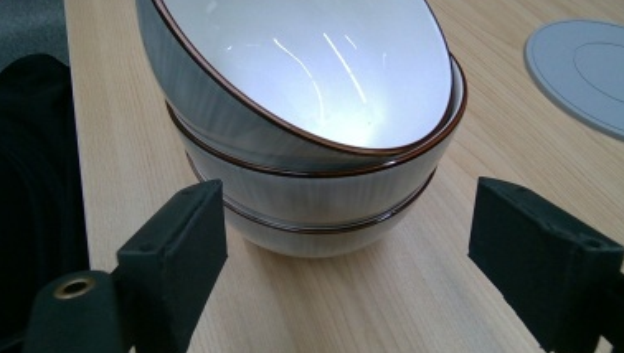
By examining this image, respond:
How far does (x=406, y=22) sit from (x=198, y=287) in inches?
5.06

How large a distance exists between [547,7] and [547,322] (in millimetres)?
399

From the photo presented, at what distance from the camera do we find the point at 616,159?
0.245 metres

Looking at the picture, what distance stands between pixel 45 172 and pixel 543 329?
31.5cm

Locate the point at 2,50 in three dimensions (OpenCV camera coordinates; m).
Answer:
(-1.047, -0.428, 1.223)

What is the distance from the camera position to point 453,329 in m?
0.177

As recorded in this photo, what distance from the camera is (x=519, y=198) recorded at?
0.270 ft

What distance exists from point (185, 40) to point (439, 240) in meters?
0.170

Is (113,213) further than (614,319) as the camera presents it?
Yes

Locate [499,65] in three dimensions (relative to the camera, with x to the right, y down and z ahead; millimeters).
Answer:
(158, -94, 298)

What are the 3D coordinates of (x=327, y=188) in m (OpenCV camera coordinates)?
(0.005, 0.004, 0.109)

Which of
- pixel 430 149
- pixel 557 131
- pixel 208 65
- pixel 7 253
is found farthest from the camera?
pixel 557 131

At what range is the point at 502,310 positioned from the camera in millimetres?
183

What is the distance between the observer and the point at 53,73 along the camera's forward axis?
1.047ft

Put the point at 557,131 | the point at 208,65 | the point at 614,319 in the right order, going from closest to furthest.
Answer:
the point at 614,319 < the point at 208,65 < the point at 557,131

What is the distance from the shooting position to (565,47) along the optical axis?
1.019 feet

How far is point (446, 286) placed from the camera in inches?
7.44

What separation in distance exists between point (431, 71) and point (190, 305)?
119 mm

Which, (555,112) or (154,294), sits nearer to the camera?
(154,294)

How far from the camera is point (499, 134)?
0.253 meters

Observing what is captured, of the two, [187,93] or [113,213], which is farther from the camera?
[113,213]

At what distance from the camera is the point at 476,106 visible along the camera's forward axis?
26.8cm

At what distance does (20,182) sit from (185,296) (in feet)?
0.814
